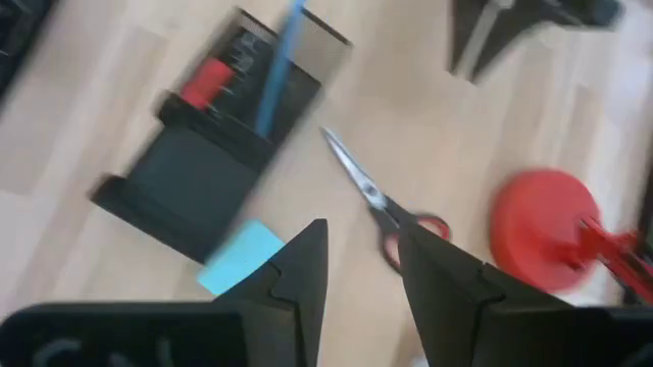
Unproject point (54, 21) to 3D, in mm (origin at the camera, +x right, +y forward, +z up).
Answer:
(-243, 292, 145)

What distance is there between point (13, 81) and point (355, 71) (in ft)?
1.031

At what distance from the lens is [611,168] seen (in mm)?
450

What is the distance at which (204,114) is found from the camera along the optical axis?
0.278 m

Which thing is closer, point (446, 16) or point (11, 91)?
point (11, 91)

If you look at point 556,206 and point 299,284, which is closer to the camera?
point 299,284

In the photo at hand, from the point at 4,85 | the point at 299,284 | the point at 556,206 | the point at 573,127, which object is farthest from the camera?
the point at 573,127

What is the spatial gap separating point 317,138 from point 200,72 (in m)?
0.128

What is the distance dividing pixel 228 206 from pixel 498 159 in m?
0.323

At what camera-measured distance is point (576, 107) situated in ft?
1.451

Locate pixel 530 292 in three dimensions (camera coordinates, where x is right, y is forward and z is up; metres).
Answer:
(0.038, 0.060, -0.020)

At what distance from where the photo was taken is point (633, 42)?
1.568ft

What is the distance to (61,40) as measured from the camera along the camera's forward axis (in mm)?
292

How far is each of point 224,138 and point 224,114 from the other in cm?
2.8

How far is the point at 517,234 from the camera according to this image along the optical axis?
14.50 inches

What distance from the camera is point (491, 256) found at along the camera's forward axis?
38.9 centimetres

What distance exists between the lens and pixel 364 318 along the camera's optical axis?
341 mm
